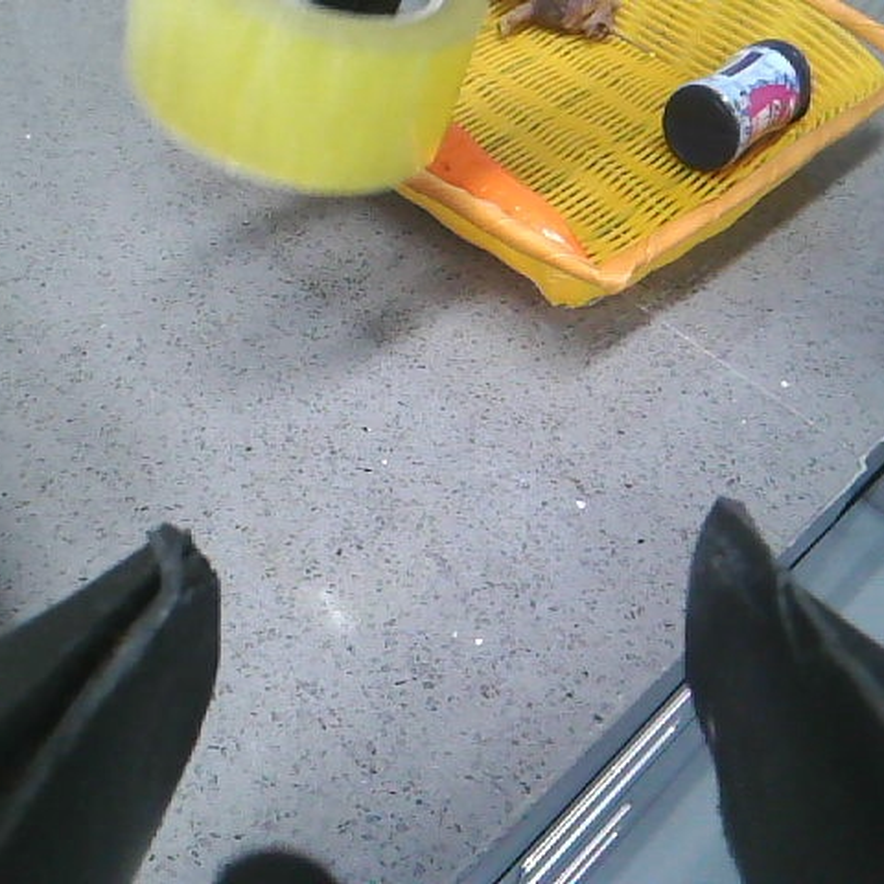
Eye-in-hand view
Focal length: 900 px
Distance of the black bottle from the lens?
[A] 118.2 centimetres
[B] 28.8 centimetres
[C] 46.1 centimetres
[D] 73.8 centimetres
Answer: C
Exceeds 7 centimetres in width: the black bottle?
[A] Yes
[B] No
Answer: B
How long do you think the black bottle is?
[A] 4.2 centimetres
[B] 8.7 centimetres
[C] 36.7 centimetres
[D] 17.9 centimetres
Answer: B
